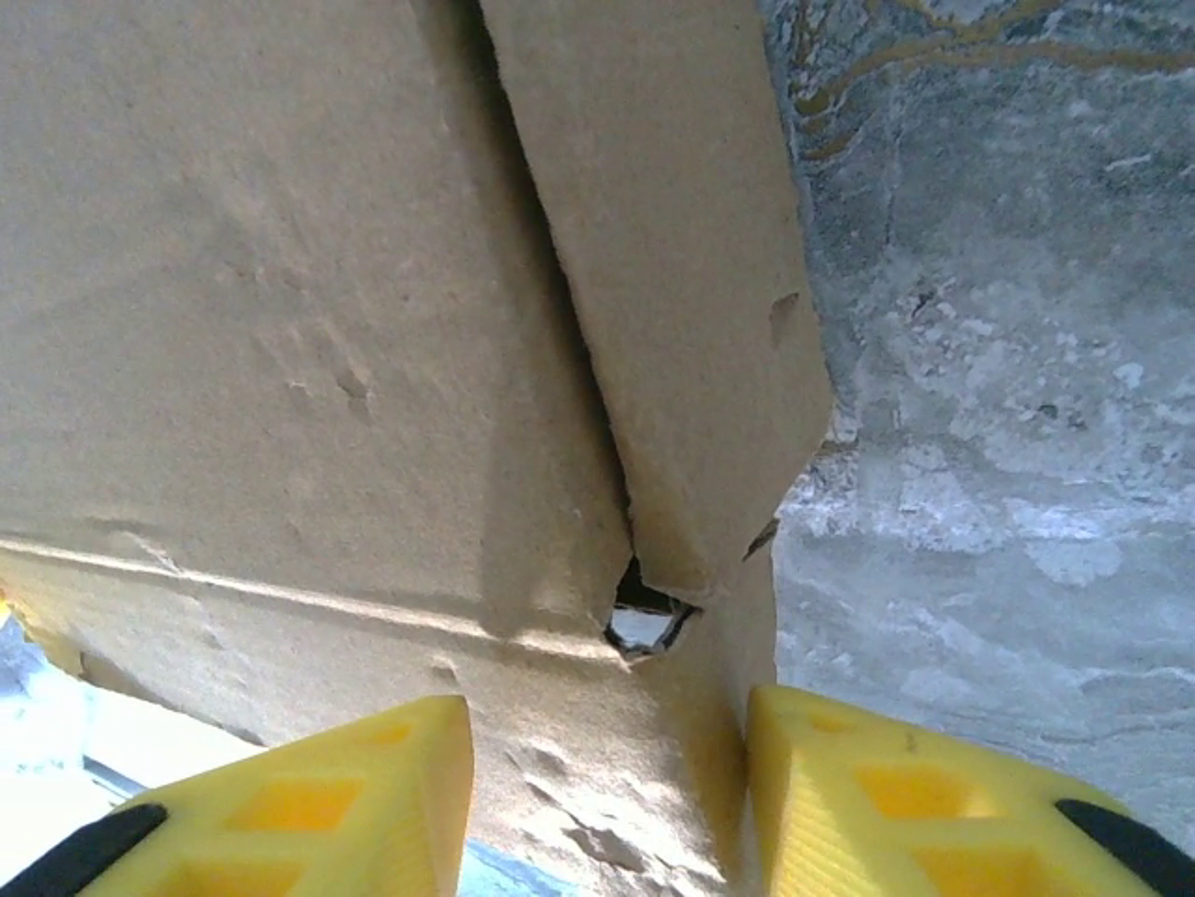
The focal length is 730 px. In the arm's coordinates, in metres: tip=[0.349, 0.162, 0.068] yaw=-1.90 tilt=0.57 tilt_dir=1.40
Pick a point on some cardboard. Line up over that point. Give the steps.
Cardboard: at (318, 477)
Where the gripper would land: (608, 725)
Gap right in the image ≈ -0.038 m
Gap up in the image ≈ 0.029 m
Image right, in the arm's axes = (cos(yaw), sin(yaw)) = (cos(-1.90), sin(-1.90)) = (-0.323, -0.946)
Image up, in the arm's axes = (-sin(yaw), cos(yaw)) = (0.946, -0.323)
Move = gap right × image right + gap up × image up = -0.038 × (-0.323, -0.946) + 0.029 × (0.946, -0.323) = (0.040, 0.027) m
Goal = tip + move = (0.349, 0.162) + (0.040, 0.027) = (0.389, 0.189) m
Distance to move = √(0.040² + 0.027²) = 0.048 m
Lined up already (within 0.02 m)? 0.048 ≥ 0.02, so no
